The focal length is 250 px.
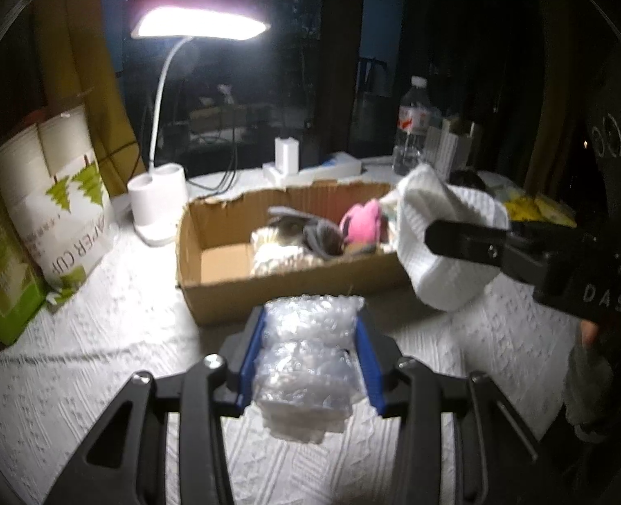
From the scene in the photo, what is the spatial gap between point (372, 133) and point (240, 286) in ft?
1.974

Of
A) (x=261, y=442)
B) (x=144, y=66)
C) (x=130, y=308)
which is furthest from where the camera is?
(x=144, y=66)

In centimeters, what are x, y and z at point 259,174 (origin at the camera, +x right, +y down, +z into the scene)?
(-10.0, -15.1, 46.4)

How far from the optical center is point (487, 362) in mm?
190

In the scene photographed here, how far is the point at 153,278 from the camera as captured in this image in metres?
0.247

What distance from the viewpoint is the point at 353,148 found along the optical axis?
60.5 cm

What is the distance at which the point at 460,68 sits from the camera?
0.576 m

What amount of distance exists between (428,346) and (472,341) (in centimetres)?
5.7

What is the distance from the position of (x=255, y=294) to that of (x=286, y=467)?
0.447 feet

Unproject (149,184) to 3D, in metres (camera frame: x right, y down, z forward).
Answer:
(-0.231, -0.098, 0.296)

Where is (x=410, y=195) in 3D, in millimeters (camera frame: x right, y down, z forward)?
(47, -27, 108)

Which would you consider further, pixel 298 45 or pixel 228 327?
pixel 298 45

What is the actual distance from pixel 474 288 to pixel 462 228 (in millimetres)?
44

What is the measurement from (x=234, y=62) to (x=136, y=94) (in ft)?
0.650

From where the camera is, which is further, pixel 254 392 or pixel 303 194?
pixel 303 194

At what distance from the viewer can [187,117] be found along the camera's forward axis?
1.267 ft

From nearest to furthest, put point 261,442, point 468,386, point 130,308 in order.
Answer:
point 468,386, point 261,442, point 130,308

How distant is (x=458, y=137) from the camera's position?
463 mm

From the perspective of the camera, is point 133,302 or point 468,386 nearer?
point 468,386

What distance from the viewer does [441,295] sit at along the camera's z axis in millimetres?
135

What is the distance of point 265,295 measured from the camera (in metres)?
0.197

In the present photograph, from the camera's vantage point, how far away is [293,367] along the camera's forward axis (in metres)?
0.080

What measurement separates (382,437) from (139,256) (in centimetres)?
33.3
